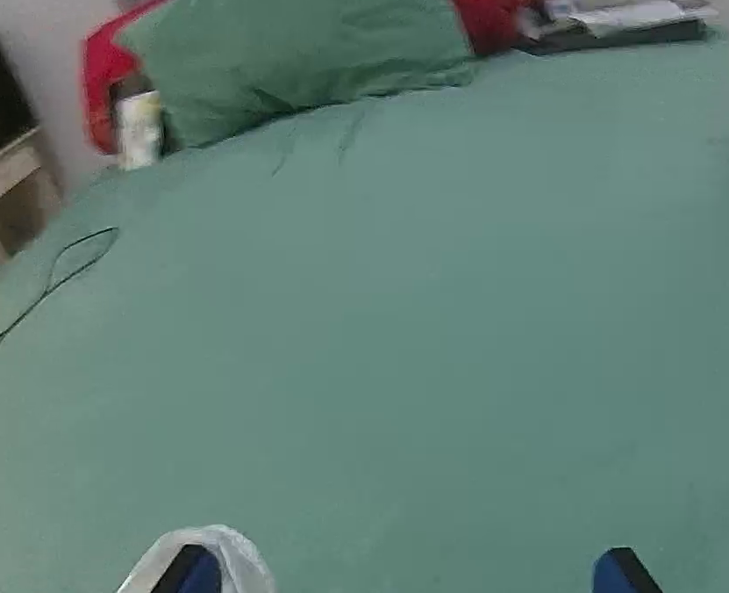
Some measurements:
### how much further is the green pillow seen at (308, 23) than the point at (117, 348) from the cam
16.1 in.

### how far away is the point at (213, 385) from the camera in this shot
14.1 in.

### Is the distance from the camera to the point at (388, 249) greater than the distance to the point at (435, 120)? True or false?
False.

